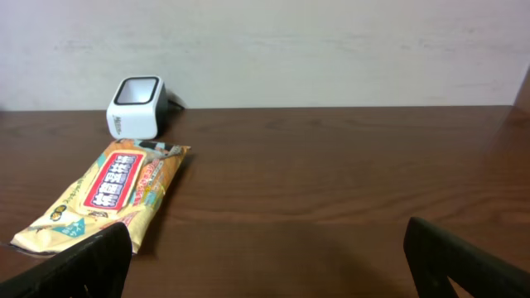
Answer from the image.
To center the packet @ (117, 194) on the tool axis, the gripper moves 0.17 meters to the left and 0.10 meters down.
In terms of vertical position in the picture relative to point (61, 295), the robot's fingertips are further up.
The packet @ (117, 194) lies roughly 0.27 meters from the fingertips.
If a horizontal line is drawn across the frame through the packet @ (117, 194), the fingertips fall below it.
